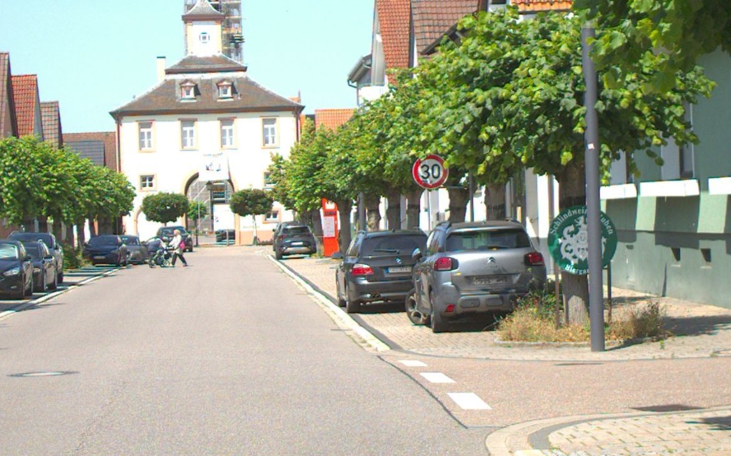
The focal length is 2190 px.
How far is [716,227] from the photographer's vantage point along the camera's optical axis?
35793mm

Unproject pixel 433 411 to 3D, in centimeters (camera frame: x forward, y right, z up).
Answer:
(1830, 57, -152)

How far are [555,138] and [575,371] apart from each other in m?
5.37

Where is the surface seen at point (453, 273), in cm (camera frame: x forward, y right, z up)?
(3220, 129, -67)

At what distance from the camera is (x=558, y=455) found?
14964 mm

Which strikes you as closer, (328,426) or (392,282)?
(328,426)

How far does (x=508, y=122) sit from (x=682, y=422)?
11272mm

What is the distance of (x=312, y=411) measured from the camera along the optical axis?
1800cm

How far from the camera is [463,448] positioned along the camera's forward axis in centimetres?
1554

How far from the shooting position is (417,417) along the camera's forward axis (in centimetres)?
1747

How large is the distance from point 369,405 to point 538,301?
10856 millimetres

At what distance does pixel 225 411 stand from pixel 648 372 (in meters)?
6.11

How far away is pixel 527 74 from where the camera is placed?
28.3 m

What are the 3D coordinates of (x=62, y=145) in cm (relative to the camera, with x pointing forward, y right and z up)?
(7744, -1076, 294)

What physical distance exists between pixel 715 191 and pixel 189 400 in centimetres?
1782

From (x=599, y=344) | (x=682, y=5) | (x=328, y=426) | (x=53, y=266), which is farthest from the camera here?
(x=53, y=266)

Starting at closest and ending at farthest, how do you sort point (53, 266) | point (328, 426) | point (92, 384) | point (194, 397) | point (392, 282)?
1. point (328, 426)
2. point (194, 397)
3. point (92, 384)
4. point (392, 282)
5. point (53, 266)

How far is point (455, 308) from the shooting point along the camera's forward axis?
104ft

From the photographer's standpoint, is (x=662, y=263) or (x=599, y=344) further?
(x=662, y=263)

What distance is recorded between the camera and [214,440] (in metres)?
15.9

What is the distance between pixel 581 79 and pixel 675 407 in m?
9.00

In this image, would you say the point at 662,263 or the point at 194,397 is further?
the point at 662,263

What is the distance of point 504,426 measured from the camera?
16.9m
